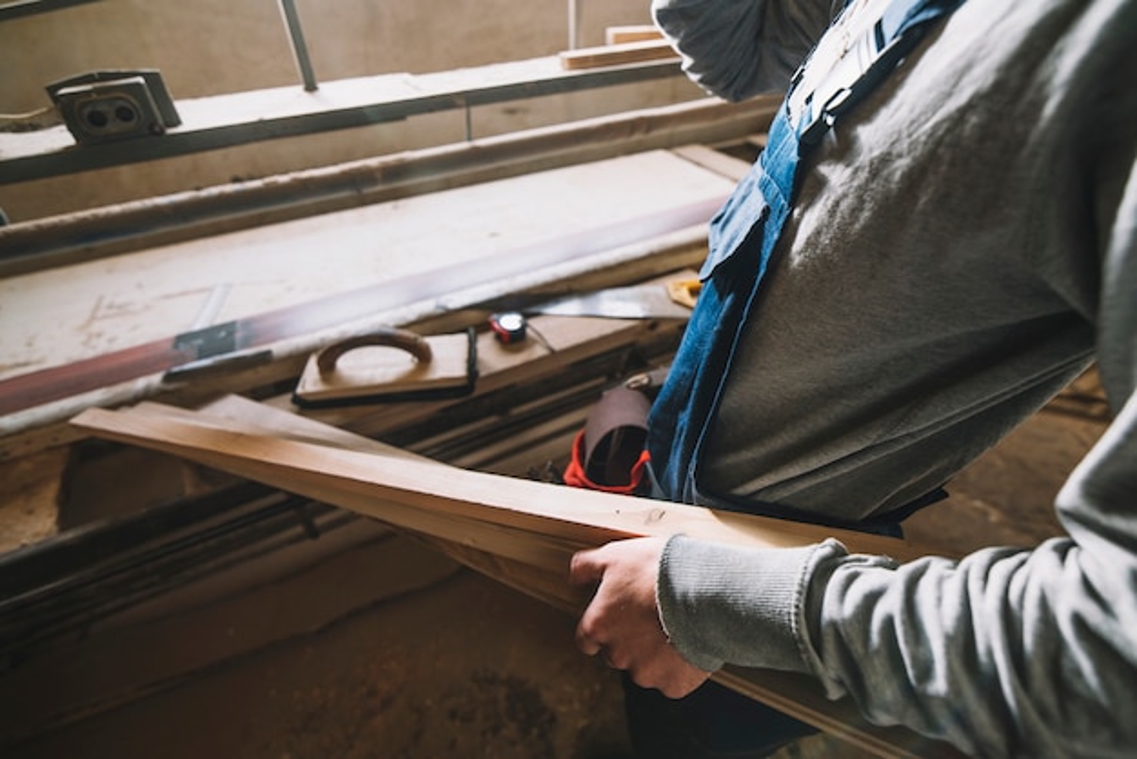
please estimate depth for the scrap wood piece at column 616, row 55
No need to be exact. approx. 1276 millimetres
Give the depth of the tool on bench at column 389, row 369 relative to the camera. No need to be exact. approx. 882 millimetres
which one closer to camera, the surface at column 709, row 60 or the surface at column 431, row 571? the surface at column 709, row 60
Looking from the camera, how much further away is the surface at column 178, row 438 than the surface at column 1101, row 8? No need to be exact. approx. 420 millimetres
